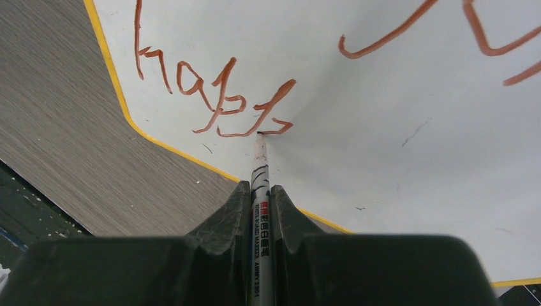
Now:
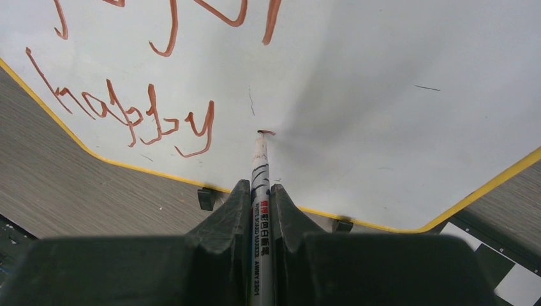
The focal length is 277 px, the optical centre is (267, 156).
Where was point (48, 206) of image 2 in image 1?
[52, 150]
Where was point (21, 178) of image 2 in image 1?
[21, 107]
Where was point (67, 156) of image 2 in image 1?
[92, 96]
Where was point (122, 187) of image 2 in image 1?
[156, 148]
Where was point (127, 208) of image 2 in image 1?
[156, 173]
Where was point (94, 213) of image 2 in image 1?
[112, 170]
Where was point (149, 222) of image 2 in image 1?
[180, 194]
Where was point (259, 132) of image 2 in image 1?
moved
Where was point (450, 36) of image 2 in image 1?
out of view
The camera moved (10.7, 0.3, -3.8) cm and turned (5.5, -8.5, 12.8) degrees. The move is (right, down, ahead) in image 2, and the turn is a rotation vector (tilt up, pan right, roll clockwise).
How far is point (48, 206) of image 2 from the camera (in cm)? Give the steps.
Match in image 1: (52, 150)
Lens distortion: small
Without the rotation = (52, 150) rotated by (-5.5, 8.5, -12.8) degrees = (116, 215)
Disparity in x = 116 - 48 = 68 px
Pixels from centre = 116 - 267 = -151 px
Depth = (focal length × move right - pixels from centre × move ahead) / disparity = (277 × 10.7 - (-151) × (-3.8)) / 68 = (2963.9 - 573.8) / 68 = 2390.1 / 68 = 35.1 cm
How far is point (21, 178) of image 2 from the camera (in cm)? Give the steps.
Match in image 1: (21, 107)
Lens distortion: small
Without the rotation = (21, 107) rotated by (-5.5, 8.5, -12.8) degrees = (85, 183)
Disparity in x = 85 - 21 = 64 px
Pixels from centre = 85 - 267 = -182 px
Depth = (focal length × move right - pixels from centre × move ahead) / disparity = (277 × 10.7 - (-182) × (-3.8)) / 64 = (2963.9 - 691.6) / 64 = 2272.3 / 64 = 35.5 cm
